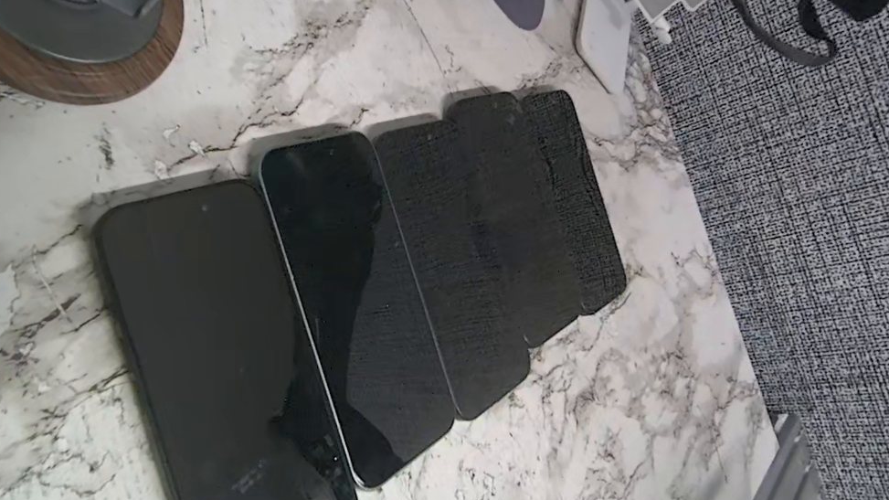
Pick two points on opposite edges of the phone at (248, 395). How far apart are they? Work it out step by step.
Physical size ≈ 7.2 cm
Edge pixels: (150, 427), (320, 372)
Size in pixels = √((320 − 150)² + (427 − 372)²) = 179 px
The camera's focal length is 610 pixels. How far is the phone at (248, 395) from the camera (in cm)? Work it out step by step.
Depth = focal length × physical size / size in pixels = 610 × 7.2 / 179 = 24.5 cm
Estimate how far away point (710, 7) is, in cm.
62.8
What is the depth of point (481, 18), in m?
0.425
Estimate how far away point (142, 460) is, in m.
0.214
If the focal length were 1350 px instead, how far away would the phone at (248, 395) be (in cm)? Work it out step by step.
Depth = focal length × physical size / size in pixels = 1350 × 7.2 / 179 = 54.3 cm
